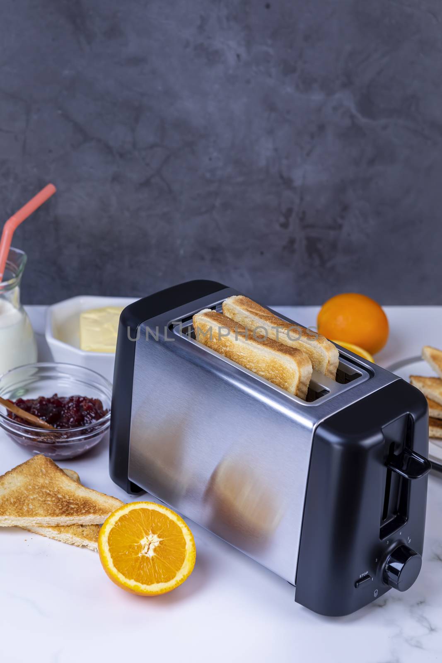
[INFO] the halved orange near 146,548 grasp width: 2.8 inches
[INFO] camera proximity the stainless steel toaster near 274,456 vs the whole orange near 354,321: the stainless steel toaster
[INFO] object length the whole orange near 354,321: 2.9 inches
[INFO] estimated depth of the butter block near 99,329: 45.6 inches
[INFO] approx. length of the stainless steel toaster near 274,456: 11.1 inches
